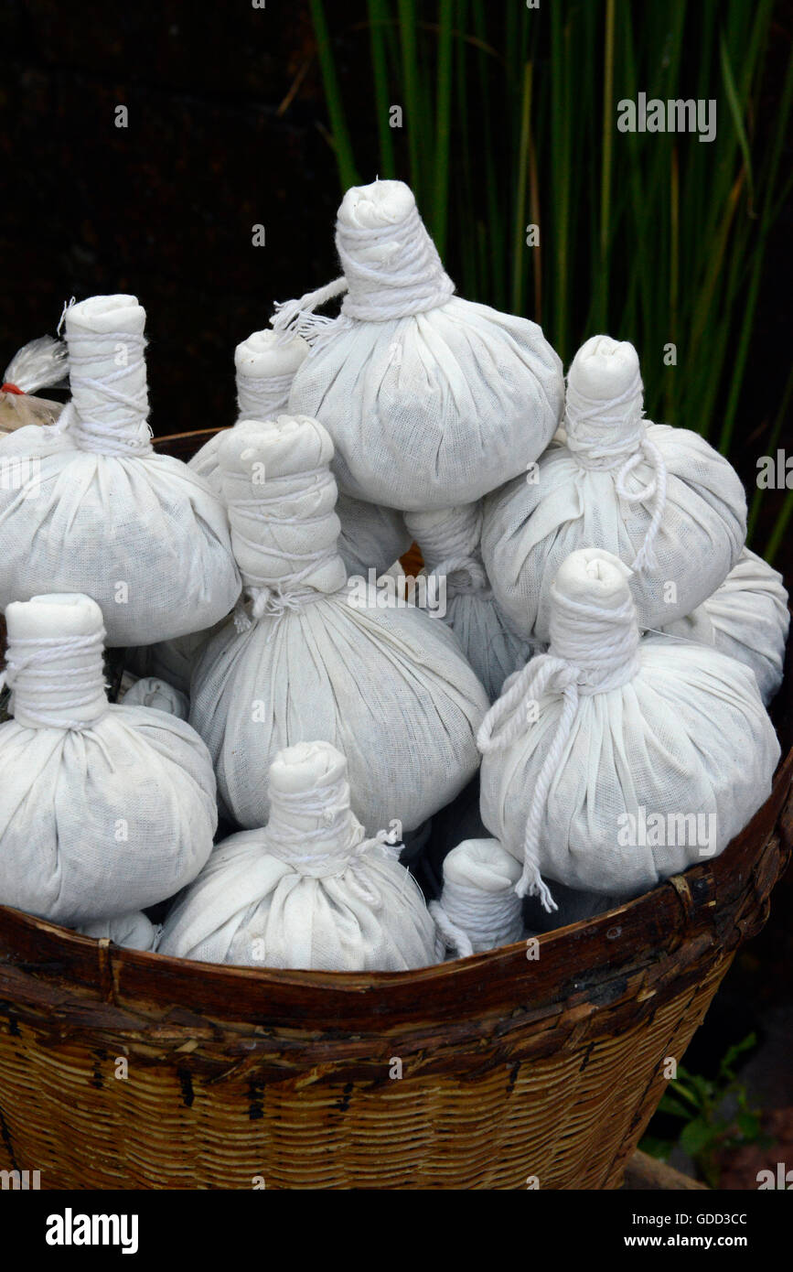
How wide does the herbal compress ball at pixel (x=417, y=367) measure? Roughly 134 millimeters.
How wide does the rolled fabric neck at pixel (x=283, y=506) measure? Roughly 45 millimeters.
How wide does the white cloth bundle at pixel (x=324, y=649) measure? Roughly 106 millimeters.
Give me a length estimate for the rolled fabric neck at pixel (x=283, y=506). Roughly 74 millimeters.
